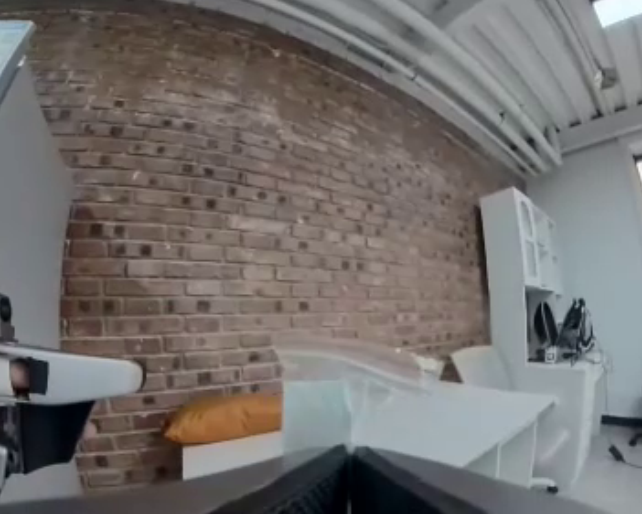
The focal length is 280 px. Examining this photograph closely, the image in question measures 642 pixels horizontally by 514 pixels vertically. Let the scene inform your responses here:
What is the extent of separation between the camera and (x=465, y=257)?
1635 mm

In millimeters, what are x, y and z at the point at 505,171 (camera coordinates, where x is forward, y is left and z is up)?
(2286, -1704, 884)

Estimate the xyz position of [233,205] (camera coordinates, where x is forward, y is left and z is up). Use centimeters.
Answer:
(99.1, 31.2, 18.6)

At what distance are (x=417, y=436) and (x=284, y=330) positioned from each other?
1.900 ft

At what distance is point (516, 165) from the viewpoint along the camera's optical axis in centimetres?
240.1

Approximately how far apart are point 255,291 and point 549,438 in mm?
1554

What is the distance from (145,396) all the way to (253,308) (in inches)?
17.69

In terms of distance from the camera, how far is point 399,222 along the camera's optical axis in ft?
4.547

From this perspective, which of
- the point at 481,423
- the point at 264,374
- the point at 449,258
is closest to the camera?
the point at 481,423

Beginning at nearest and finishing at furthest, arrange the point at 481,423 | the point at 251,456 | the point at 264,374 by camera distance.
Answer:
the point at 251,456 < the point at 481,423 < the point at 264,374

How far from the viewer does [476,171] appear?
194.8cm

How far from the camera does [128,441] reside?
648mm

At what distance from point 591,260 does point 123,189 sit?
128.75 inches

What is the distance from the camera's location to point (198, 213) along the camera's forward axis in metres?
0.928

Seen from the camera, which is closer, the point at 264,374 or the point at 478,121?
the point at 264,374

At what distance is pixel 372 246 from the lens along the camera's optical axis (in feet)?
4.134

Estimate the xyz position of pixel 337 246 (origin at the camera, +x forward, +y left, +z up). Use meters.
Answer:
(1.167, -0.068, 0.047)

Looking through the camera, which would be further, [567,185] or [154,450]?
[567,185]

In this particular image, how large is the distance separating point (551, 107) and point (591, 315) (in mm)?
1957

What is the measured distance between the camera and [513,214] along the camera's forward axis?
153.0 cm

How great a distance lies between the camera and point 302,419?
10.3 cm

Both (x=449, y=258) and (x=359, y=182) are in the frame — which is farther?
(x=449, y=258)

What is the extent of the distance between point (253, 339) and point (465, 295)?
130.7 centimetres
